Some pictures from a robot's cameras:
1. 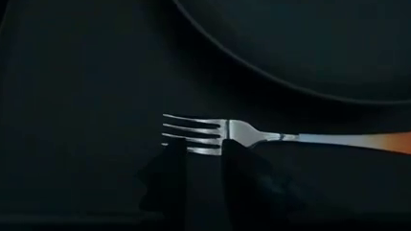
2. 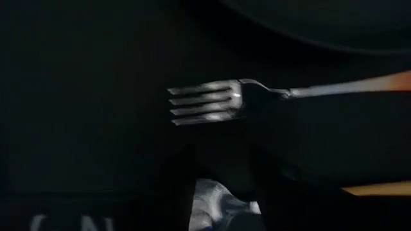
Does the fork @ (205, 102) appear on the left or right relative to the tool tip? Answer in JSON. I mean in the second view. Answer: {"result": "left"}
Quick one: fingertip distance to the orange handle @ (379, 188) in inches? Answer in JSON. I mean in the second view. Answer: {"result_in": 4.2}
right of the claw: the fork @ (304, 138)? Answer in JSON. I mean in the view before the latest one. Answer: {"result": true}
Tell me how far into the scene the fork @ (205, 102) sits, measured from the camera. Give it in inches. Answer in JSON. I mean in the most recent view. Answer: {"result_in": 4.7}
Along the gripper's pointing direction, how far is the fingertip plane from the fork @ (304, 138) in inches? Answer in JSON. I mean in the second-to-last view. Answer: {"result_in": 2.8}
